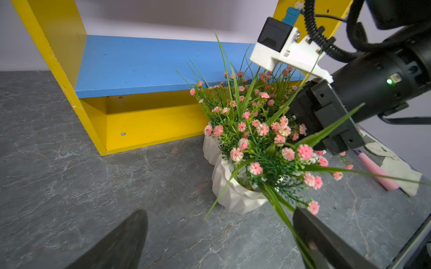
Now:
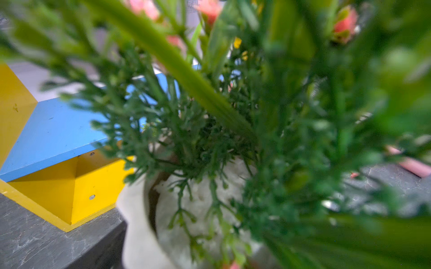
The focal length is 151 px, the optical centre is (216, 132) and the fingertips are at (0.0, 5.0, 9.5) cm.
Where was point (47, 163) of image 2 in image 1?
[108, 93]
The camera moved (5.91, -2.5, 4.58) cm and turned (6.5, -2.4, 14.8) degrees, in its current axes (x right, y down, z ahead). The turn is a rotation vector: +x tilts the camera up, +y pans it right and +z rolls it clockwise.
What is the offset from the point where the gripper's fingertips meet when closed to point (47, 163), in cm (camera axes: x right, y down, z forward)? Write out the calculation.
Match in image 1: (108, 93)
Lens distortion: small
With the camera's turn undone = (108, 93) rotated by (-6.5, 2.4, -14.8) degrees = (115, 138)
Shift in x = 115 − 47 = 68 px
Pixels from centre = 115 − 216 = -101 px
Depth = (focal length × move right − pixels from centre × move ahead) ÷ shift = (151 × 5.91 − (-101) × 4.58) ÷ 68 = (892.41 − (-462.58)) ÷ 68 = 1354.99 ÷ 68 = 19.9 cm
Right of the camera ≈ -22.5 cm
Down from the camera ≈ 3.9 cm
From the fingertips = (right, down, depth) − fingertips = (-22.5, 3.9, 19.9) − (0.0, 5.0, 9.5) = (-22.5, -1.1, 10.4) cm
If I closed now, would that point be between the fingertips? no
